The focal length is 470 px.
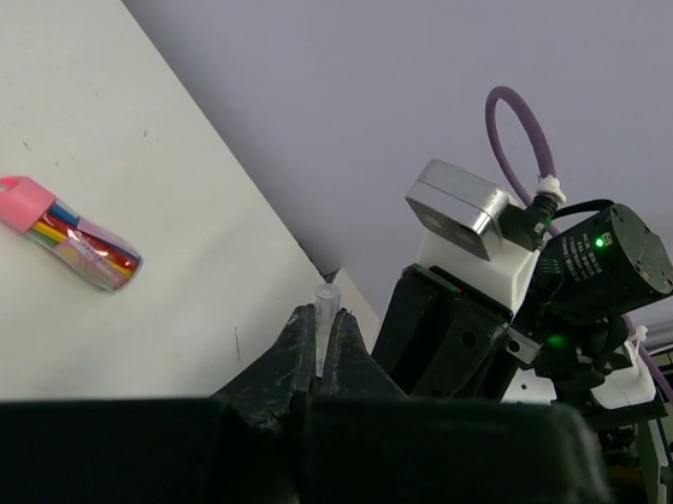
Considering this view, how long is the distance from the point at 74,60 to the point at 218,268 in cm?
28.5

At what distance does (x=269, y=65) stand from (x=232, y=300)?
333 mm

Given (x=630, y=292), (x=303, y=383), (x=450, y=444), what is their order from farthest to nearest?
(x=630, y=292), (x=303, y=383), (x=450, y=444)

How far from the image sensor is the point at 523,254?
21.9 centimetres

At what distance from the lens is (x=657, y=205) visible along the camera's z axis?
2.011ft

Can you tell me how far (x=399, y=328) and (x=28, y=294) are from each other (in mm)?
341

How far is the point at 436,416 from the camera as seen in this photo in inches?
1.29

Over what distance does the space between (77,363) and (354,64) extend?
1.602ft

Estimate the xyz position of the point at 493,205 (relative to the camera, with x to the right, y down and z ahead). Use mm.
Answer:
(68, -20, 204)

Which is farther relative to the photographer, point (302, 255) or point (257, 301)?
point (302, 255)

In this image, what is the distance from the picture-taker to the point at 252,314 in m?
0.618

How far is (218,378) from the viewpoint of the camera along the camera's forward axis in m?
0.537

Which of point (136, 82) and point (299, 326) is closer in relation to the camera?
point (299, 326)

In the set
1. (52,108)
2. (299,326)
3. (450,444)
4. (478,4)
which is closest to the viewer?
(450,444)

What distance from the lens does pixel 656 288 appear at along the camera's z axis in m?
0.245

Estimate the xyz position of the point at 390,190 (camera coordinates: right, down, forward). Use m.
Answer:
(0.082, -0.093, 0.721)

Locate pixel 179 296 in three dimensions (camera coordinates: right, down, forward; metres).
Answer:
(-0.177, 0.050, 0.536)

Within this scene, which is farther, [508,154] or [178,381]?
[508,154]

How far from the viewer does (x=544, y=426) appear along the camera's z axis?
32 millimetres

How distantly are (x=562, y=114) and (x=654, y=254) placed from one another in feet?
1.280

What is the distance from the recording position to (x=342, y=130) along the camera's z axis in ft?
2.276

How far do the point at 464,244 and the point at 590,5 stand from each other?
464 mm

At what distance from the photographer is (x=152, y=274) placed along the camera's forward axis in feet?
1.695
